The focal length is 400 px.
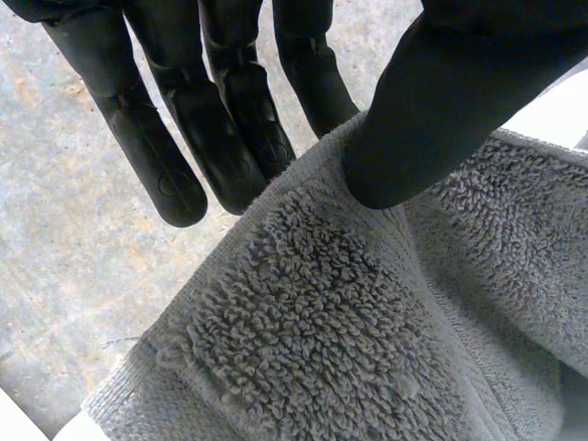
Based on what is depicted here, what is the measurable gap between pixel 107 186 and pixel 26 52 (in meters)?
0.205

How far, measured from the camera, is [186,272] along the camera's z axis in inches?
25.06

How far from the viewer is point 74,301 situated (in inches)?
22.99

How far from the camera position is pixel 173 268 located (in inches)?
24.65

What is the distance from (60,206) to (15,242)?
78 millimetres

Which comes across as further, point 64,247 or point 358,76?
point 358,76

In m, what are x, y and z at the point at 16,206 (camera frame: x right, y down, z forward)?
(-0.389, -0.019, 0.544)

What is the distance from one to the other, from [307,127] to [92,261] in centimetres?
40.2

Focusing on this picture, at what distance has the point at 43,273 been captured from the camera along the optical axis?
1.857 feet

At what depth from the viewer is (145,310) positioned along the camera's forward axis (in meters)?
0.620

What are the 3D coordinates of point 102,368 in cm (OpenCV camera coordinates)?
(-30.0, 23.1, 61.0)

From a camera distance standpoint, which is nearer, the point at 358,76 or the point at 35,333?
the point at 35,333

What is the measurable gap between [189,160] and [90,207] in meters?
0.161

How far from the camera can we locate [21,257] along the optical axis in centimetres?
55.4

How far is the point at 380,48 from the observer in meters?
0.696

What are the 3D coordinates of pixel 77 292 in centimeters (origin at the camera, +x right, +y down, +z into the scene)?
(-32.5, 10.8, 58.4)

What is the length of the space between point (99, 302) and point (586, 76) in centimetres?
100.8

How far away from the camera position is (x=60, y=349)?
1.924 ft

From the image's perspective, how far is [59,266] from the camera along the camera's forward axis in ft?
1.876

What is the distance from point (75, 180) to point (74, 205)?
3.7 cm
